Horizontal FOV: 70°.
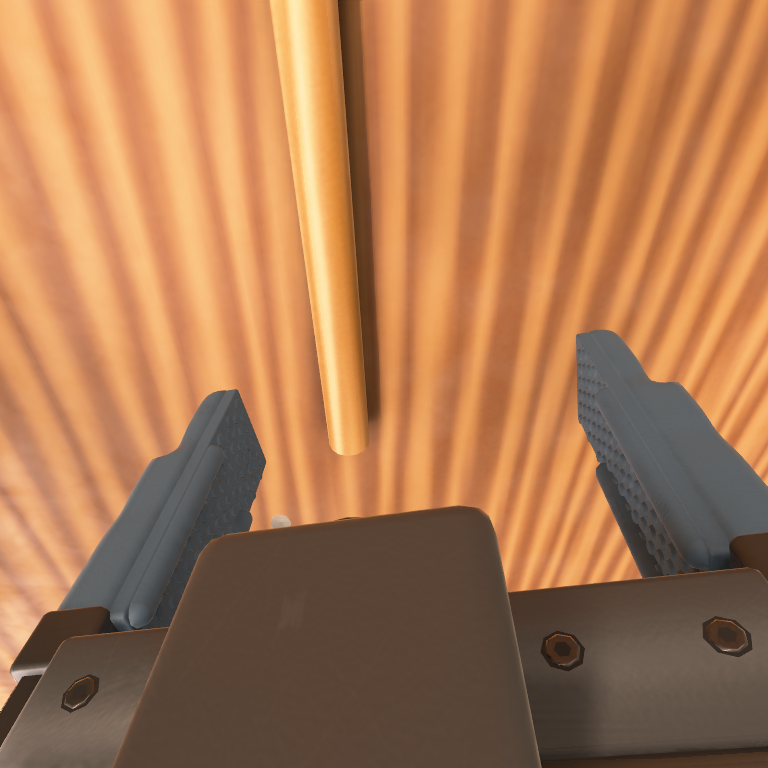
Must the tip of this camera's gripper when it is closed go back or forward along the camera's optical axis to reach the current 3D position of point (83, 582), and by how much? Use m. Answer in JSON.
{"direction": "back", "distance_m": 0.057}

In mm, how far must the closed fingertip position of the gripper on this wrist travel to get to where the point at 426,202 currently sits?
135

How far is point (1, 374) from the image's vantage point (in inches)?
10.81

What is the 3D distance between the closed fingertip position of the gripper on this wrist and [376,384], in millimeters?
161

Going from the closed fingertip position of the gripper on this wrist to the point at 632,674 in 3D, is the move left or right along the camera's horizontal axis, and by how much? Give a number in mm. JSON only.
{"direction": "right", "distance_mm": 20}

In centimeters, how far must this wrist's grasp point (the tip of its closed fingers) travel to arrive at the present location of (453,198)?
13.9

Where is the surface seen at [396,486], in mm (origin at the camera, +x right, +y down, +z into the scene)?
(9, 71, 376)

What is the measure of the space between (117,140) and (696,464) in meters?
0.234

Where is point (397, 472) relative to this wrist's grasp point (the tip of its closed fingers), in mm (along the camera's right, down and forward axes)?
(2, 54, 209)

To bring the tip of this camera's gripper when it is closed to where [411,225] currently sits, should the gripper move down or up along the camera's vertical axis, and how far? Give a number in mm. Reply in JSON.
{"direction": "up", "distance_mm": 82}

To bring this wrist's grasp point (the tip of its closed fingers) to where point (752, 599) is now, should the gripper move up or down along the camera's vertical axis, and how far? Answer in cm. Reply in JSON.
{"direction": "down", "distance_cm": 2.0}

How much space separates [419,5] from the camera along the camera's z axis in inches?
8.22

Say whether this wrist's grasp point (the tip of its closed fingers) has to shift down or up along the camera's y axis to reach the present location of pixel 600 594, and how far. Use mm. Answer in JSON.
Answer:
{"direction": "down", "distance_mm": 21}

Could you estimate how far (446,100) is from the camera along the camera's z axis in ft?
0.758

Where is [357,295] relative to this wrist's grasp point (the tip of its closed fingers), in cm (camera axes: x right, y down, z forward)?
(-2.0, -4.8, 10.4)

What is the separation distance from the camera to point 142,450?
1.048 feet

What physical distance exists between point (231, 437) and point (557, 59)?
206mm

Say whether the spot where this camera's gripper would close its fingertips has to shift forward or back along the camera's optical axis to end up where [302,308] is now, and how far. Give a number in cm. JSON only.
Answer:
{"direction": "forward", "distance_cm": 12.2}

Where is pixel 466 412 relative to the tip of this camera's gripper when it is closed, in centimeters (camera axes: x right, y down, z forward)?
(4.5, 1.3, 18.6)

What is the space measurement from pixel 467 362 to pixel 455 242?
76 millimetres
